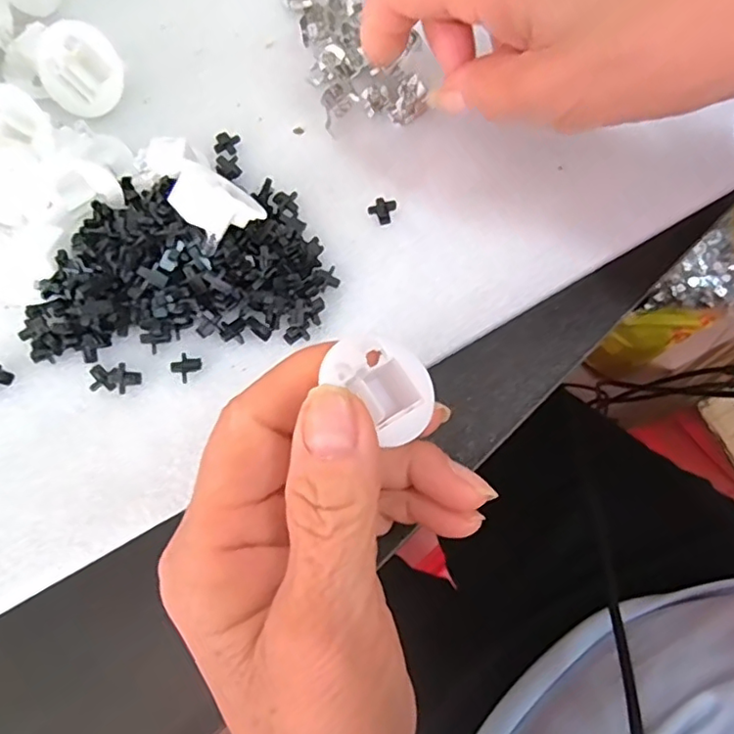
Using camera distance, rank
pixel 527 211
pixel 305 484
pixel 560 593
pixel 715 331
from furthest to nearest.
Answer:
1. pixel 715 331
2. pixel 560 593
3. pixel 527 211
4. pixel 305 484

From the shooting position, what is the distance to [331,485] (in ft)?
0.459

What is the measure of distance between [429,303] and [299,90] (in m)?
0.108

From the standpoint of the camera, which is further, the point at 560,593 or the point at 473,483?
the point at 560,593

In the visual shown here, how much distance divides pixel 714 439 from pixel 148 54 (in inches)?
19.66

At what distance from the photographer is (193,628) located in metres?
0.145

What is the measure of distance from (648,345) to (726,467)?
0.486m

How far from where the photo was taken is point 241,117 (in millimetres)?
247

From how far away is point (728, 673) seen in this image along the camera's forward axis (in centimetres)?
24.8

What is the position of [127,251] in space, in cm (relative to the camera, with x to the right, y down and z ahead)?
(-8.3, -4.0, 20.9)

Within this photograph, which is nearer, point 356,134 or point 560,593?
point 356,134

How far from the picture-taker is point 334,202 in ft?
0.778

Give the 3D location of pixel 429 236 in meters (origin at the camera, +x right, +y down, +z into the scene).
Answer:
(0.025, -0.051, 0.234)

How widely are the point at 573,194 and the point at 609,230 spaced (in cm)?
2.1

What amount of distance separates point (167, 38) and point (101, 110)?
0.047 meters

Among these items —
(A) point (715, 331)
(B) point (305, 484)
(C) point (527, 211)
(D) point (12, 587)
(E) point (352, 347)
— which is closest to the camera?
(B) point (305, 484)

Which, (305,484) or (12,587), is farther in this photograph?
(12,587)

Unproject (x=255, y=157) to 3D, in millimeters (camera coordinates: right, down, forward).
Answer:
(-45, -84, 241)

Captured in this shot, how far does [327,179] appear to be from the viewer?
0.240m

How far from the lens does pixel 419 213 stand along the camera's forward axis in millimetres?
237

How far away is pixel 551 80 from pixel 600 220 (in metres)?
0.078

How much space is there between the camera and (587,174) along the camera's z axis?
24.1cm

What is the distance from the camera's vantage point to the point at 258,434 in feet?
0.512
